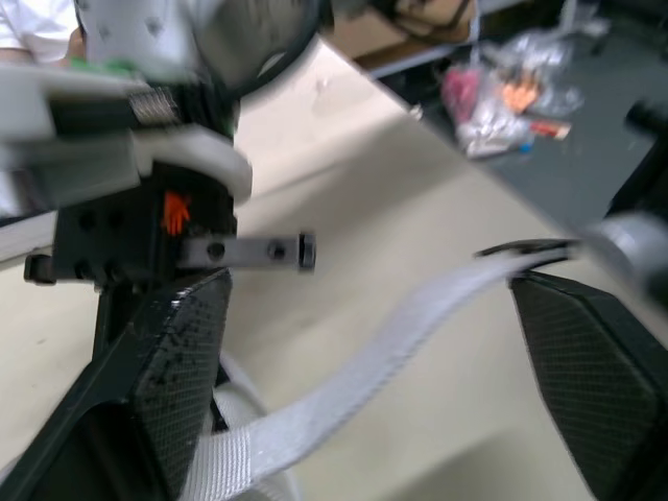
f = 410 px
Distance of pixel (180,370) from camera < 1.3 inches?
no
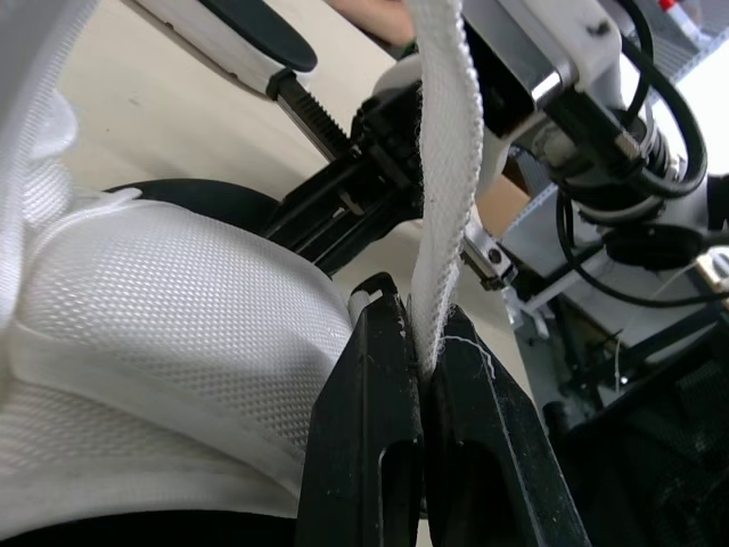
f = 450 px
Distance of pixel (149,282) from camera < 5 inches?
yes
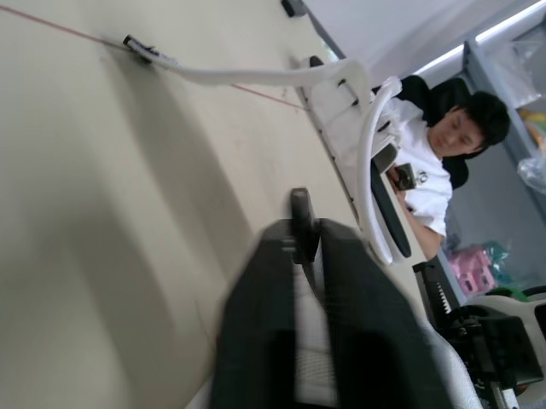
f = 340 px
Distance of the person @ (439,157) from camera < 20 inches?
no
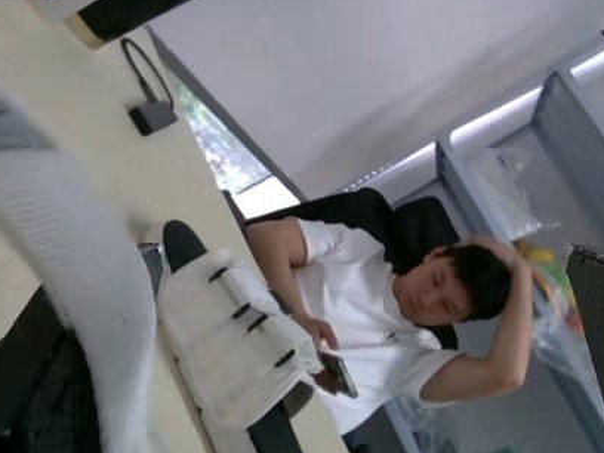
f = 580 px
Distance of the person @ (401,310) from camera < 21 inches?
no
